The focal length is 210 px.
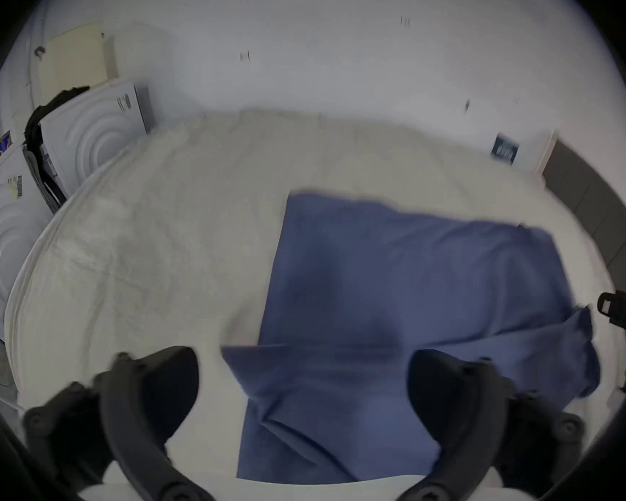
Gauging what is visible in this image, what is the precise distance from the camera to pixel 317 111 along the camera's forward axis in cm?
76.0

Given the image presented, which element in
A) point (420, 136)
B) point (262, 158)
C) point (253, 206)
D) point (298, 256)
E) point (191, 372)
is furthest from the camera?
point (420, 136)

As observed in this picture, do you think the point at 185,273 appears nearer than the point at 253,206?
Yes

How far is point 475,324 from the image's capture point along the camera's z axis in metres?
0.191

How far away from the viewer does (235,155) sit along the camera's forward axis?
40.5 centimetres

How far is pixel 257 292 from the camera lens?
0.684 feet

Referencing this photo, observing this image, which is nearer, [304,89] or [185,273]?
[185,273]

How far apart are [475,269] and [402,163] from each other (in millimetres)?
300

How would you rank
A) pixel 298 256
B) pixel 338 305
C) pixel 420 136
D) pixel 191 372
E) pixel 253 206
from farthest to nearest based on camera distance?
pixel 420 136
pixel 253 206
pixel 298 256
pixel 338 305
pixel 191 372

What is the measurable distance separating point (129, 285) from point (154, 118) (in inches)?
48.43

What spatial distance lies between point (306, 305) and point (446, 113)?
0.991 meters

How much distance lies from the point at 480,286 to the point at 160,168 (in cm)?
66.4

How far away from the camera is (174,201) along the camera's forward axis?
295 mm

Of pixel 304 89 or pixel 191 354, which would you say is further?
pixel 304 89

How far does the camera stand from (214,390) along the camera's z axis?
143 mm

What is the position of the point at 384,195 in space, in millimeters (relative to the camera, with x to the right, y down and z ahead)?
(121, -94, 328)

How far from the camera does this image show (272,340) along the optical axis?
7.05 inches

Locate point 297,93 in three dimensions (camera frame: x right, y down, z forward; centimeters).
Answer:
(-6.1, -67.0, 70.9)

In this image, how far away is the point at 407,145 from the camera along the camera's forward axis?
536 mm

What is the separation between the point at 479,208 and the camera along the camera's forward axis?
1.126 feet

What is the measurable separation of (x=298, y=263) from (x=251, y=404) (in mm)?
155

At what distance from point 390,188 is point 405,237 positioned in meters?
0.124

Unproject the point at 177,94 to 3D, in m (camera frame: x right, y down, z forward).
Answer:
(-0.694, -0.814, 0.706)
